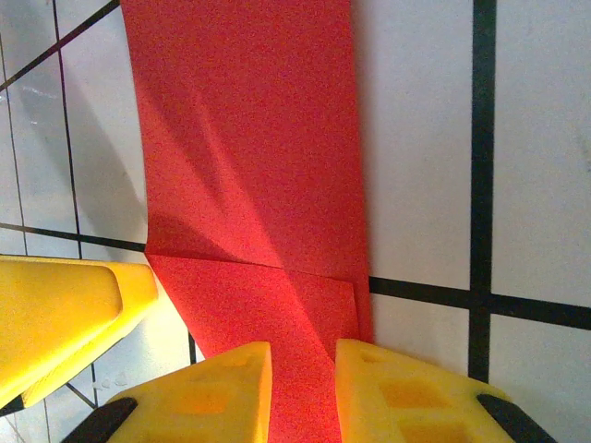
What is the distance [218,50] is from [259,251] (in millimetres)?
62

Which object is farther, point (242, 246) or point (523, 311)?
point (242, 246)

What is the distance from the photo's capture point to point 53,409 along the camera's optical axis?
10.41 inches

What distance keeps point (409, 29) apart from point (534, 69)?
0.083 ft

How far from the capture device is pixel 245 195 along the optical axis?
11.0 cm

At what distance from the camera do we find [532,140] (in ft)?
0.21

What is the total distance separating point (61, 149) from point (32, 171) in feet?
0.18

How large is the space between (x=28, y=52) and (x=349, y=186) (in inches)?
9.20

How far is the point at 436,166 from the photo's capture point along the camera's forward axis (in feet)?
0.24

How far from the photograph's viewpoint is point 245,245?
113mm

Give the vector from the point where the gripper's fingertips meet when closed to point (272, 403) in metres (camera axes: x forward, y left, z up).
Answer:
(0.019, 0.009, -0.021)

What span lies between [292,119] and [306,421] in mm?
85

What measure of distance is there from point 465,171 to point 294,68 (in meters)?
0.05

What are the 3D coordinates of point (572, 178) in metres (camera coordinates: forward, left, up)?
(0.060, -0.046, 0.008)

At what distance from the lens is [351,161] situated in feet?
0.28

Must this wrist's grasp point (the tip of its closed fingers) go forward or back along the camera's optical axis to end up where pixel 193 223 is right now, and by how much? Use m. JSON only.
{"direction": "forward", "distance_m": 0.036}

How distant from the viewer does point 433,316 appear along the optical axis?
0.08 metres

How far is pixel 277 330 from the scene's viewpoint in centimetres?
10.8

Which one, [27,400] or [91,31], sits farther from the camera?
[91,31]

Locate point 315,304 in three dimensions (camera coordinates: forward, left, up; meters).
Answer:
(0.098, -0.005, -0.021)

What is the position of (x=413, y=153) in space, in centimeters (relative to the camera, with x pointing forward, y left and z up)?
(7.7, -2.5, 1.5)

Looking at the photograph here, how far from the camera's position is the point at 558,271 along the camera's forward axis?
63 millimetres

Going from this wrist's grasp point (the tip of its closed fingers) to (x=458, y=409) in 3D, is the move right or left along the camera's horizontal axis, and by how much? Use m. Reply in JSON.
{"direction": "right", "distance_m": 0.024}

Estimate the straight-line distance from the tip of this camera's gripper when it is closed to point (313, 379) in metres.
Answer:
0.01

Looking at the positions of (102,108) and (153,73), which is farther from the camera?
(102,108)

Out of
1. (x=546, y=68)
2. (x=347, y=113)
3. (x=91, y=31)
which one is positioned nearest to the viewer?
(x=546, y=68)

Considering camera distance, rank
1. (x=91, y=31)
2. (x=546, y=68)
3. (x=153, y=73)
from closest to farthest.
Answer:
(x=546, y=68) → (x=153, y=73) → (x=91, y=31)
